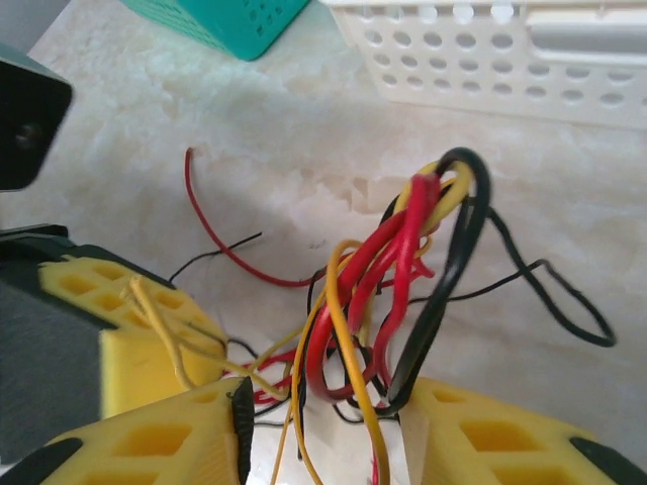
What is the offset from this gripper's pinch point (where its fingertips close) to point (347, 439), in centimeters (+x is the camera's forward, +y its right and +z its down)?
(8.3, 1.0, 5.0)

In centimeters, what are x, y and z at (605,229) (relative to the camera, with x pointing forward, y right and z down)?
(17.0, 12.1, -0.7)

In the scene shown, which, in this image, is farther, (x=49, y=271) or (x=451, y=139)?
(x=451, y=139)

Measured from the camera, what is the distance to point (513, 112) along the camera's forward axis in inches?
7.92

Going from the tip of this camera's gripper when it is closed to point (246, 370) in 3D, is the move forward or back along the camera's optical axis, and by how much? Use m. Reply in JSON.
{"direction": "forward", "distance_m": 0.048}

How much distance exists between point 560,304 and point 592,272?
0.02 m

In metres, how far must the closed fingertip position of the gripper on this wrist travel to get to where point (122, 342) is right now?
0.06

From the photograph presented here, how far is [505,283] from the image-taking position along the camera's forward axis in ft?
0.58

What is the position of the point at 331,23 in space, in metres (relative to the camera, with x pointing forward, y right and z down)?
(0.288, 0.005, -0.163)

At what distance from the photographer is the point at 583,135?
0.619ft

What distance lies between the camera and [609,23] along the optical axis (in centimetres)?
12.9

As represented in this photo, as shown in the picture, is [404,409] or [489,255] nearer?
[404,409]

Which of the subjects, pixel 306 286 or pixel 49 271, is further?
pixel 306 286

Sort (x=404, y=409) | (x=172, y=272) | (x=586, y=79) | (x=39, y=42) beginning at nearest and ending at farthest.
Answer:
(x=404, y=409) → (x=586, y=79) → (x=172, y=272) → (x=39, y=42)

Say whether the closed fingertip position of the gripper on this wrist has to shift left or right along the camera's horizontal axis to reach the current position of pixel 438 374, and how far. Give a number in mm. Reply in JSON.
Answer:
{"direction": "right", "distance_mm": 49}

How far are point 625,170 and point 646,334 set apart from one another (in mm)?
73

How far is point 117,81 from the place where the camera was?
0.37 m

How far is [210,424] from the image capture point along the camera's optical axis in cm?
6.9

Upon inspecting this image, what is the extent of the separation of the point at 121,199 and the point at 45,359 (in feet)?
0.71

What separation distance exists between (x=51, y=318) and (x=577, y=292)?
0.622ft

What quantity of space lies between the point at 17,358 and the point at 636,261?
8.69 inches

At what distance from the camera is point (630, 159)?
0.18 m

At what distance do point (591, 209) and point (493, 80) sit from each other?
74mm

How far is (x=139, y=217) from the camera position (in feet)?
0.93

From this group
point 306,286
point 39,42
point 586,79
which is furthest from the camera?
point 39,42

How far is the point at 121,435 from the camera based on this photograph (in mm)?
66

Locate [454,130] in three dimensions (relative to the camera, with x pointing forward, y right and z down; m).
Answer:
(0.216, 0.071, -0.063)
